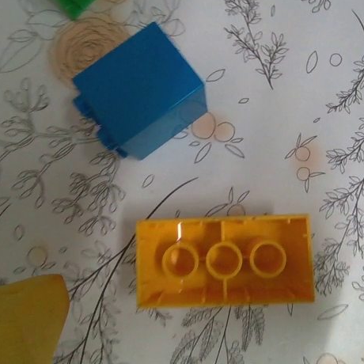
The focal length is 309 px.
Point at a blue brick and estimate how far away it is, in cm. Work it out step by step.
Position in the image: (139, 90)
Endpoints: (99, 124), (187, 61)
Apparent span = √((187 - 99)² + (124 - 61)²) = 108 px
Actual span ≈ 3.9 cm
Distance from the camera = focal length · actual span / apparent span = 309 · 3.9 / 108 = 11.2 cm
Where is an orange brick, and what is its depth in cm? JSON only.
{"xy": [221, 258], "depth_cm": 11.8}
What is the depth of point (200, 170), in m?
0.138
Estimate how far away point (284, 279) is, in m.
0.118
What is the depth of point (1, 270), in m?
0.134
